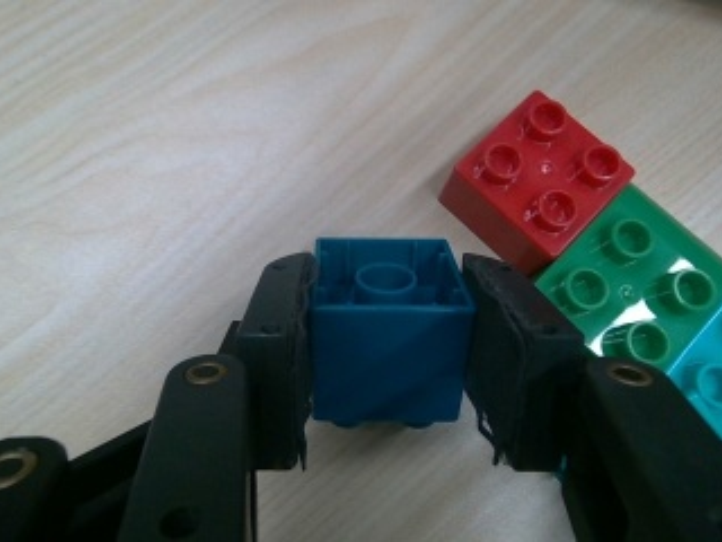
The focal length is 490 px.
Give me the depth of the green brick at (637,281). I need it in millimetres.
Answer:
Its depth is about 109 mm.
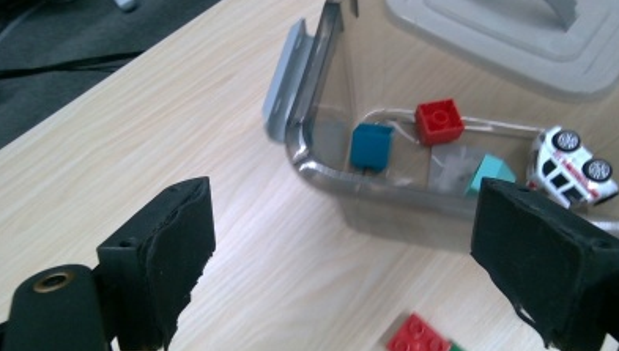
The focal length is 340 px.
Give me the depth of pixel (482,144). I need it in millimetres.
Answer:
Its depth is about 303 mm.
